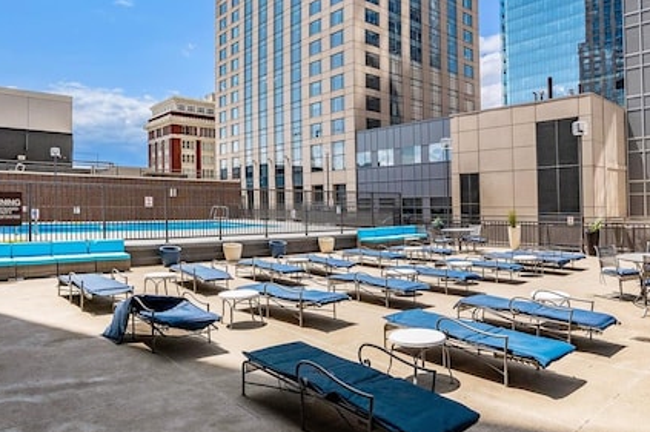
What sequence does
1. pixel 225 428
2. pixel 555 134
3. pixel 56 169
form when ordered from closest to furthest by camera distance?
1. pixel 225 428
2. pixel 555 134
3. pixel 56 169

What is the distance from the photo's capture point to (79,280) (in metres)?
12.1

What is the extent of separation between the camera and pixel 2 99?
147 ft

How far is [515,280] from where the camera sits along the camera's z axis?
1400cm

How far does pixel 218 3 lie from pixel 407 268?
2903 inches

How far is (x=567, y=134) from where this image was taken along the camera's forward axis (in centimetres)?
2542

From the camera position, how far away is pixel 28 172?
32.1 meters

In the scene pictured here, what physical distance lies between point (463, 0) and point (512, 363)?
68.2 meters

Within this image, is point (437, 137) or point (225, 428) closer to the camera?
point (225, 428)

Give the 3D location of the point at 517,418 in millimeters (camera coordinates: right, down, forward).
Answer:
(2085, 2190, 5237)

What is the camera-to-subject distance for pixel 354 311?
1092 centimetres

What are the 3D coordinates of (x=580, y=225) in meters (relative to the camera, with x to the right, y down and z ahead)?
(11.75, 0.44, 21.54)

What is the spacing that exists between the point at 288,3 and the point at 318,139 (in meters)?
18.8

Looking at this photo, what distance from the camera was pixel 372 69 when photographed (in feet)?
177

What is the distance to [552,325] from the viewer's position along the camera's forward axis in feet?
29.3

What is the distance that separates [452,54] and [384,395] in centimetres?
6553

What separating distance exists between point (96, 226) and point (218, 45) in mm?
56042

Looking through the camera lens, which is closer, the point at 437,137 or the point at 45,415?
the point at 45,415

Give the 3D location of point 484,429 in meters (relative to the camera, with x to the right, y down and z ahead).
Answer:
(1.65, 2.18, 5.00)

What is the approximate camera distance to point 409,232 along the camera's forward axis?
82.1ft

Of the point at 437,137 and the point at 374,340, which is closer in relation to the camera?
the point at 374,340

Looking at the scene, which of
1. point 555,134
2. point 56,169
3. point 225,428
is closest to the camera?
point 225,428

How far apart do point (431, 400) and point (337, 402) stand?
89cm
